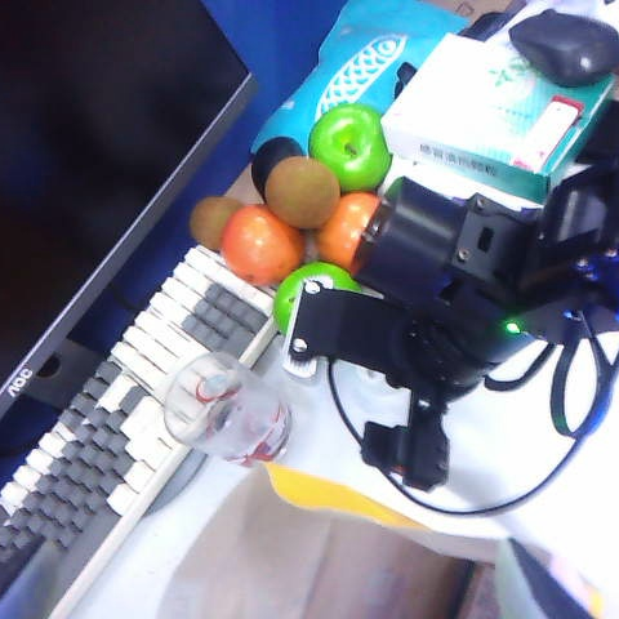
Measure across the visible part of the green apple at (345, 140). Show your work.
Real size ~ 7.7 cm
Edge pixels: (337, 106), (358, 190)
Apparent size = sqrt((358 - 337)**2 + (190 - 106)**2) = 87 px
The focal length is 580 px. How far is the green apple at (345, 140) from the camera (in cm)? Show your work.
Distance from the camera = focal length * real size / apparent size = 580 * 7.7 / 87 = 51.3 cm
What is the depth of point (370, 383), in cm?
51.6
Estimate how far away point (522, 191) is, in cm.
45.0
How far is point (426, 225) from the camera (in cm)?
28.4
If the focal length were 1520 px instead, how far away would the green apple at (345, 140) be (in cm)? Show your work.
Distance from the camera = focal length * real size / apparent size = 1520 * 7.7 / 87 = 134.5 cm
